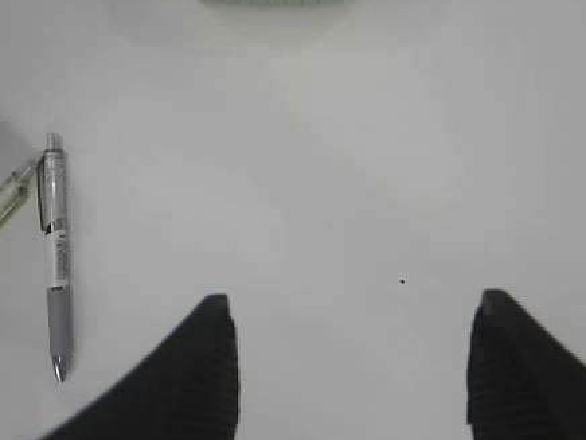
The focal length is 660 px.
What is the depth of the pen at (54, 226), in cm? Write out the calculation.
Actual size ≈ 15.2 cm
Opposite edges: (50, 135), (61, 382)
Size in the image = √((61 − 50)² + (382 − 135)²) = 247 px
Depth = focal length × actual size ÷ size in the image = 660 × 15.2 ÷ 247 = 40.6 cm
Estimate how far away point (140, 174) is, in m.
0.419
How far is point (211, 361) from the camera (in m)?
0.095
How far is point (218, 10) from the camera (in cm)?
43.3
